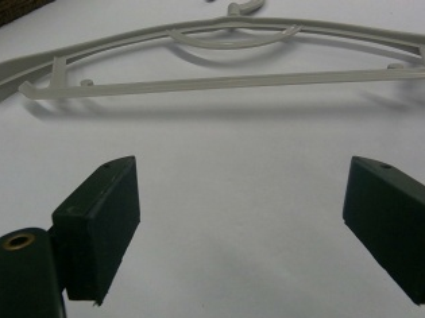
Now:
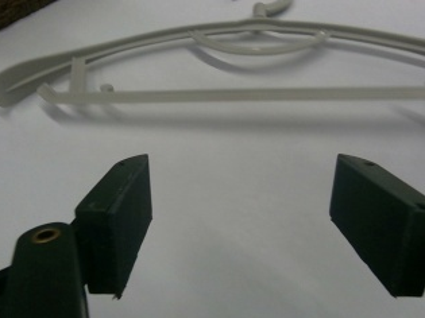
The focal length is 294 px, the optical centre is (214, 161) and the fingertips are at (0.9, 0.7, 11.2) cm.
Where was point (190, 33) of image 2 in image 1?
[168, 31]
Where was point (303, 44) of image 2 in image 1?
[275, 38]
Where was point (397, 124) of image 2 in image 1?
[363, 107]
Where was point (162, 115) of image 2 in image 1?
[142, 108]
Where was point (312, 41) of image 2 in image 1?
[283, 35]
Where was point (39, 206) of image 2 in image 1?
[25, 205]
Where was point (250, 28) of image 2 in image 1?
[225, 26]
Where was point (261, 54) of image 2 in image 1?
[236, 48]
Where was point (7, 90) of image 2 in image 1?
out of view
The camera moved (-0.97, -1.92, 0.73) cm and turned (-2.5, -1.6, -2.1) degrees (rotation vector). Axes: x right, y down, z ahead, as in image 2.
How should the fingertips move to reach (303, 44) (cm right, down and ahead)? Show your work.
In image 1: (275, 38)
Lens distortion: small
Without the rotation = (275, 38) rotated by (2.5, 1.6, 2.1) degrees = (290, 24)
Disparity in y = 24 − 44 = -20 px
Pixels from centre = 24 − 161 = -137 px
Depth = (focal length × move down − pixels from centre × move ahead) / disparity = (294 × (-1.92) − (-137) × 0.73) / (-20) = (-564.48 − (-100.01)) / (-20) = -464.47 / (-20) = 23.2 cm
Right of the camera = (x − centre x) × depth / focal length = (303 − 214) × 23.2 / 294 = 7.0 cm
Down from the camera = (y − centre y) × depth / focal length = (44 − 161) × 23.2 / 294 = -9.2 cm
Offset = (right, down, depth) − fingertips = (7.0, -9.2, 23.2) − (0.9, 0.7, 11.2) = (6.1, -9.9, 12.0) cm
Is that point where the fingertips would close? no
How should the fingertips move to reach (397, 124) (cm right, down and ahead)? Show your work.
In image 1: (363, 107)
Lens distortion: small
Without the rotation = (363, 107) rotated by (2.5, 1.6, 2.1) degrees = (377, 99)
Disparity in y = 99 − 124 = -25 px
Pixels from centre = 99 − 161 = -62 px
Depth = (focal length × move down − pixels from centre × move ahead) / disparity = (294 × (-1.92) − (-62) × 0.73) / (-25) = (-564.48 − (-45.26)) / (-25) = -519.22 / (-25) = 20.8 cm
Right of the camera ≈ 13.1 cm
Down from the camera ≈ -2.6 cm
Offset = (right, down, depth) − fingertips = (13.1, -2.6, 20.8) − (0.9, 0.7, 11.2) = (12.2, -3.3, 9.6) cm
Is that point where the fingertips would close? no
